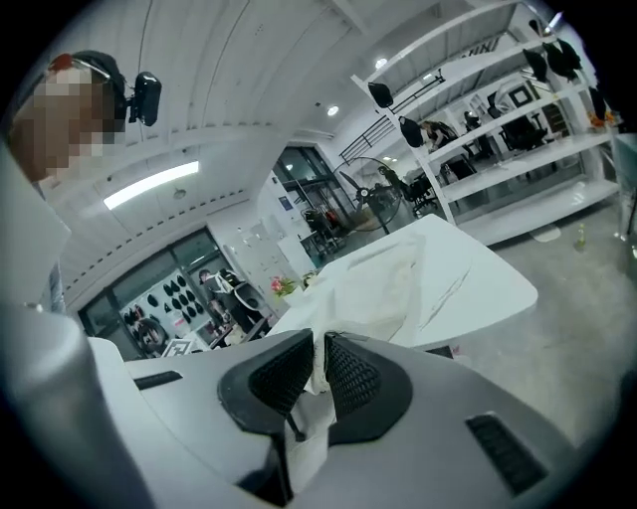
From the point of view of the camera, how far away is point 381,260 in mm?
536

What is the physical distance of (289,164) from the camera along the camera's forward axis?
16.543ft

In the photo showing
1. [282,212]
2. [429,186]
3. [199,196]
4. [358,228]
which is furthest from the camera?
[282,212]

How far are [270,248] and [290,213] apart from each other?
1488 millimetres

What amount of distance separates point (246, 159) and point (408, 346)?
326.9 cm

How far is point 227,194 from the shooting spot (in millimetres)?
2974

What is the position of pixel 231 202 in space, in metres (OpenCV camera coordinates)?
(-2.042, -1.297, 3.086)

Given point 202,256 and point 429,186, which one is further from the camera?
point 202,256

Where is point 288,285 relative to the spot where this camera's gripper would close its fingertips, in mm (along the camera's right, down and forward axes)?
(-121, 61, 494)

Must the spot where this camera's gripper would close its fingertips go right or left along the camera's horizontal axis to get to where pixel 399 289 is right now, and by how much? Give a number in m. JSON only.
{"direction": "right", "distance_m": 0.194}

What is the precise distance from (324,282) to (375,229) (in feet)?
3.590

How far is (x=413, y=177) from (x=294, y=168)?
443.0cm

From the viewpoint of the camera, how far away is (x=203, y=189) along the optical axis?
7.472ft

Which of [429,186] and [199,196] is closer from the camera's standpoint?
[429,186]

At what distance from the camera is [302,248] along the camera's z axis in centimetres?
344.9

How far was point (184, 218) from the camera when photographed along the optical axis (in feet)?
7.946

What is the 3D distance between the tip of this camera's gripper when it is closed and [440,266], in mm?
342

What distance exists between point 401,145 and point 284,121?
5.547 metres

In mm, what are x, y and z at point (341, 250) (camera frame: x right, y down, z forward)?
(554, -198, 3684)

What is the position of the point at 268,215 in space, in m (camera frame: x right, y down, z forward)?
(-1.301, -1.090, 3.633)

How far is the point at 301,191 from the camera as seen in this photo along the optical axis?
4961mm

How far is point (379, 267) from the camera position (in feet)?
1.615

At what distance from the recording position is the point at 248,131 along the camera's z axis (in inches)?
64.67

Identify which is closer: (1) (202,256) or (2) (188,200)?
(2) (188,200)

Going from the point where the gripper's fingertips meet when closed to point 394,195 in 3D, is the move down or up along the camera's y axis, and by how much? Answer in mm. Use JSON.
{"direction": "up", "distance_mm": 686}

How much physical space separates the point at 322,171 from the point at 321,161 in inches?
26.81

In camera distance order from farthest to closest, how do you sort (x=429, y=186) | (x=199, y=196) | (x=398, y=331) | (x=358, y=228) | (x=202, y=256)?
(x=202, y=256), (x=199, y=196), (x=429, y=186), (x=358, y=228), (x=398, y=331)
